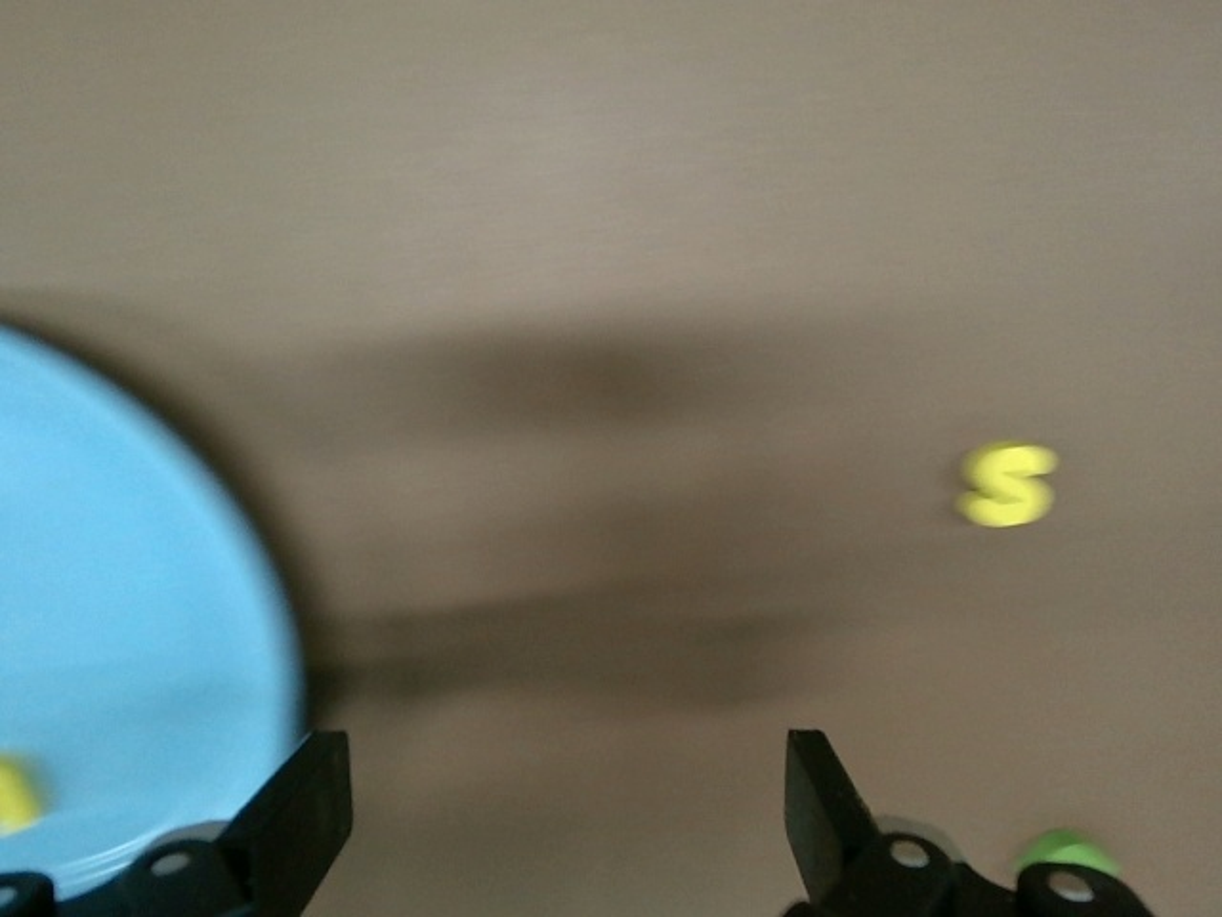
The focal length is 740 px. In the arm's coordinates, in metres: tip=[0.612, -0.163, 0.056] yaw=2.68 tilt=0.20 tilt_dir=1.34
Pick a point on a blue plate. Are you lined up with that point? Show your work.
Blue plate: pixel (134, 631)
Where the gripper would land: (573, 611)
Offset right in the picture ≈ -0.128 m
Offset up in the picture ≈ 0.002 m
Picture right, in the arm's axes = (cos(yaw), sin(yaw)) = (cos(2.68), sin(2.68)) = (-0.895, 0.445)
Picture up, in the arm's axes = (-sin(yaw), cos(yaw)) = (-0.445, -0.895)
Move = offset right * picture right + offset up * picture up = -0.128 * (-0.895, 0.445) + 0.002 * (-0.445, -0.895) = (0.114, -0.059) m
New position = tip + move = (0.612, -0.163) + (0.114, -0.059) = (0.726, -0.222) m
Length of the move = sqrt(0.114^2 + (-0.059)^2) = 0.128 m
Lined up (within 0.02 m)? 0.128 >= 0.02, so no
